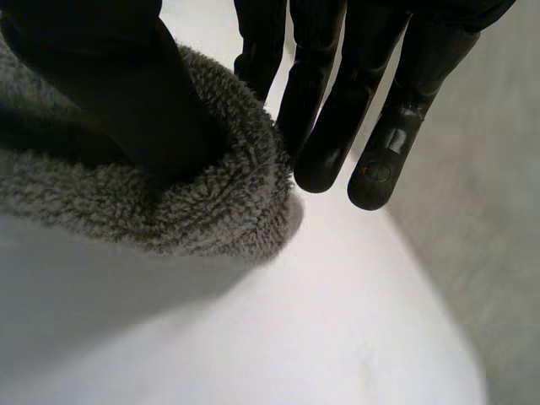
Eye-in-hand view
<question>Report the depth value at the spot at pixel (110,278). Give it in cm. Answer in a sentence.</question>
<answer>The spot at pixel (110,278) has a depth from the camera of 17.5 cm.</answer>
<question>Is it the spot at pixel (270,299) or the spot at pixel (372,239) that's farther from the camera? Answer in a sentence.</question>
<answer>Given the spot at pixel (270,299) and the spot at pixel (372,239), the farther one from the lens is the spot at pixel (372,239).</answer>
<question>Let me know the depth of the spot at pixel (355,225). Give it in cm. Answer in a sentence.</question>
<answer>The camera is separated from the spot at pixel (355,225) by 44.5 cm.</answer>
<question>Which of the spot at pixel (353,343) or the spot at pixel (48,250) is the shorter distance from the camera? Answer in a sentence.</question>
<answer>Checking the spot at pixel (353,343) against the spot at pixel (48,250), the one with less depth is the spot at pixel (48,250).</answer>
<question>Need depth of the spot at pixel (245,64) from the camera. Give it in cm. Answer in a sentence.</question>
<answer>From the viewpoint of this photo, the spot at pixel (245,64) is 14.4 cm away.</answer>
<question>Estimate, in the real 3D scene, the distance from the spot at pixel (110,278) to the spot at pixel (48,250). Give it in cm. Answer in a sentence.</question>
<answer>The spot at pixel (48,250) lies at a distance from the spot at pixel (110,278) of about 3.2 cm.</answer>
